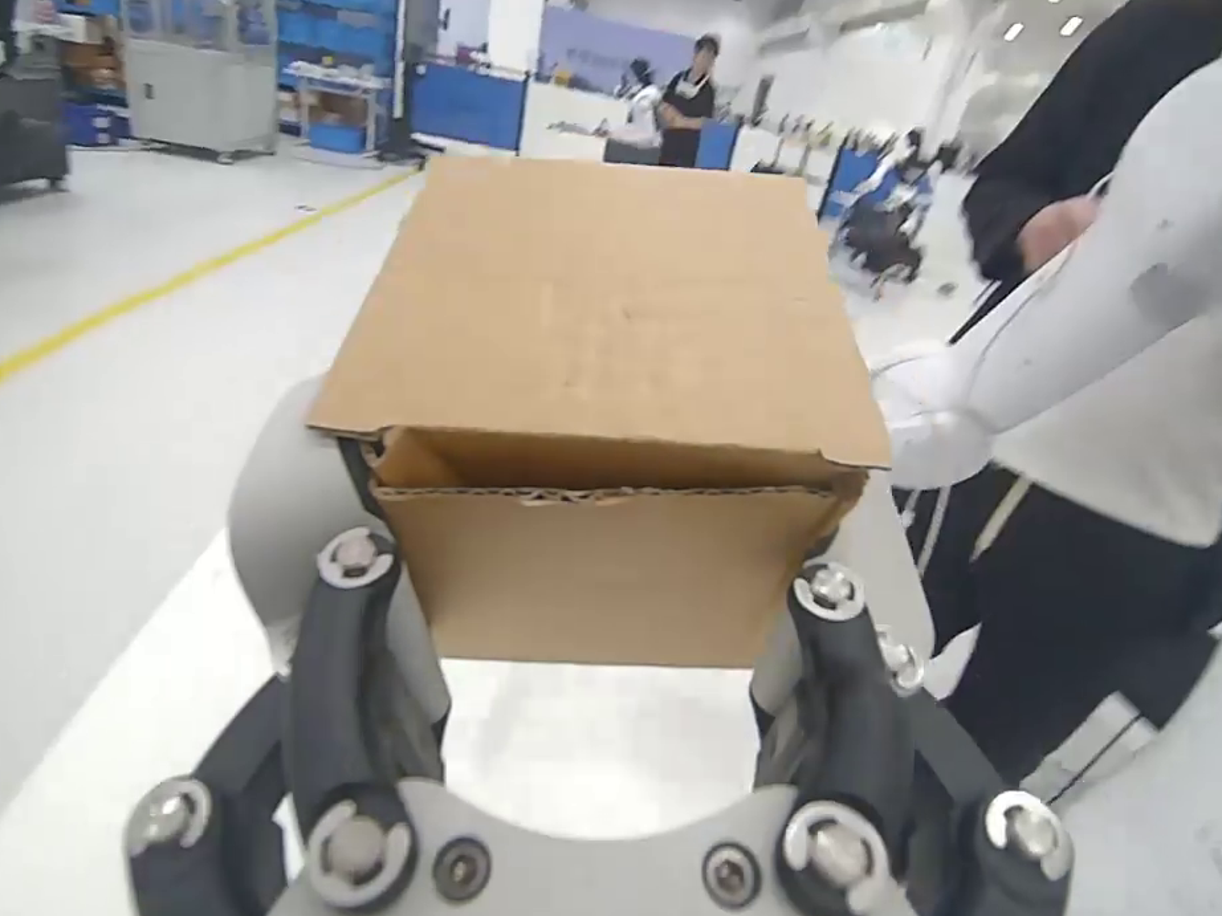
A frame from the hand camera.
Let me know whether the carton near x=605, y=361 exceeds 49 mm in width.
yep

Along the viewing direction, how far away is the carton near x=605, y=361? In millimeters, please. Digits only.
100

